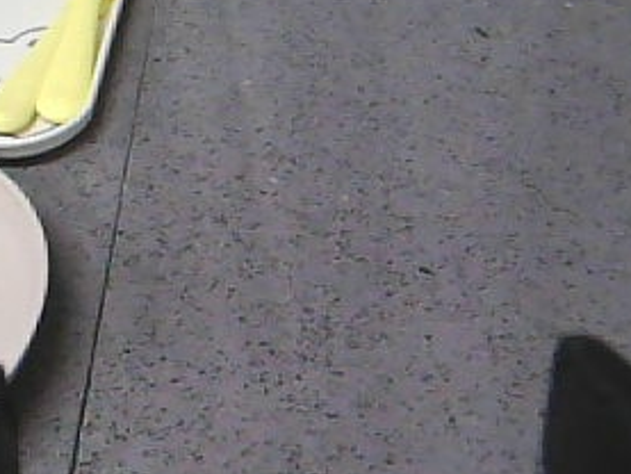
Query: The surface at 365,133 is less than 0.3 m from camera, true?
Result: No
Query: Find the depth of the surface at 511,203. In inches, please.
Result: The depth is 18.4 in.
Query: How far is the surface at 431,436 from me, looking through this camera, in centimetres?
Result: It's 38.1 cm away.
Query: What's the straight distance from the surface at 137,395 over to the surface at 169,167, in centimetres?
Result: Roughly 12.4 cm.
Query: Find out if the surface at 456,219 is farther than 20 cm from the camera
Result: Yes
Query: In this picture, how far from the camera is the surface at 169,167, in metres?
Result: The camera is 0.483 m from the surface at 169,167.
